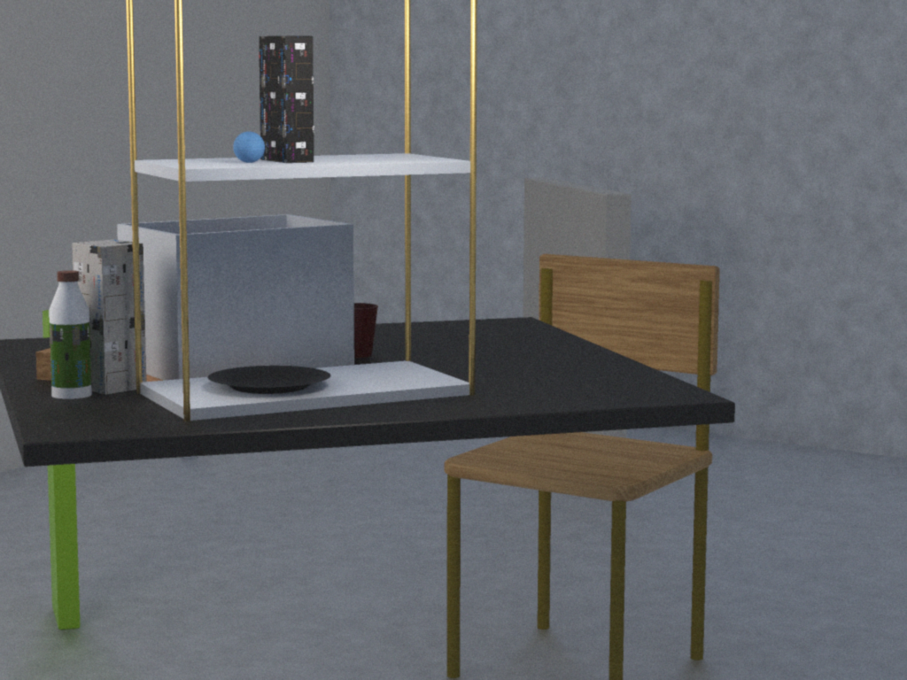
The distance from the camera to the box near [286, 98] is 2.45m.
In this image, the depth of point [166, 393] is roughly 2.49m.
The camera depth at point [338, 630] is 4.06m.
The range from the camera to the ball near [249, 147] is 2.44m.
The bottle near [70, 339] sits 2.51m from the camera.
Seen from the camera, of the plate near [269, 378] and point [295, 20] the further one is point [295, 20].
